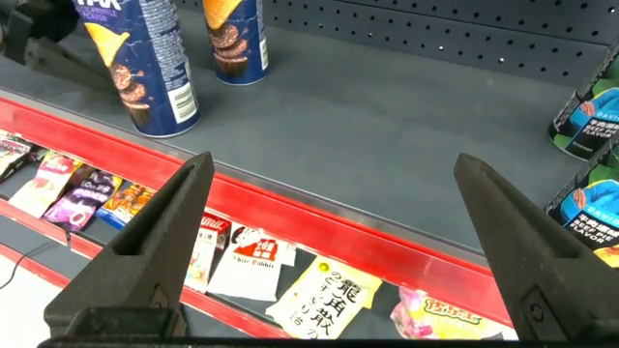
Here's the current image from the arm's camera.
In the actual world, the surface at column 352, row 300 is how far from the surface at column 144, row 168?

The surface at column 352, row 300 and the surface at column 144, row 168 sit about 45.9 cm from each other.

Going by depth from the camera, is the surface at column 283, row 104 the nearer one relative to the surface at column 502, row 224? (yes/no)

no

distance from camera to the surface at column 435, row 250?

The surface at column 435, row 250 appears at a camera distance of 23.0 cm.

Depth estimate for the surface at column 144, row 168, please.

The camera is separated from the surface at column 144, row 168 by 30.2 cm.

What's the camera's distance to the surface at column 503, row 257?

The camera's distance to the surface at column 503, row 257 comes out to 9.5 cm.

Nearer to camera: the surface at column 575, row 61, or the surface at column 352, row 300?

Of the surface at column 575, row 61 and the surface at column 352, row 300, the camera is closer to the surface at column 575, row 61.

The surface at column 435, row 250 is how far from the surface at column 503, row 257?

The Euclidean distance from the surface at column 503, row 257 to the surface at column 435, row 250 measures 14.3 cm.

